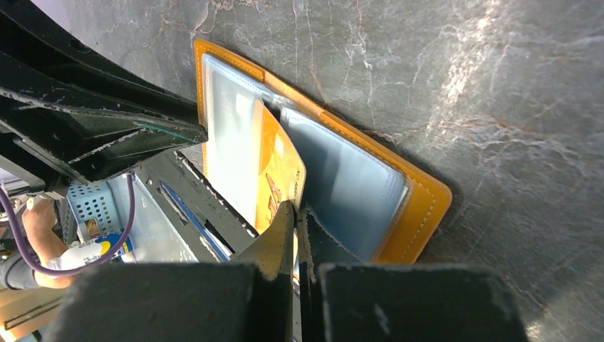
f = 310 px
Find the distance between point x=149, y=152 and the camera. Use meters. About 0.206m
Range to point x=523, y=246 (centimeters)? About 8.7cm
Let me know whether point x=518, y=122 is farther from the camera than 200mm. No
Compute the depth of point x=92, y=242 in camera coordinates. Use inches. About 27.2in
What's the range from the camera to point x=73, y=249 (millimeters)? About 674mm
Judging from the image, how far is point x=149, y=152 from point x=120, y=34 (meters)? About 0.191m
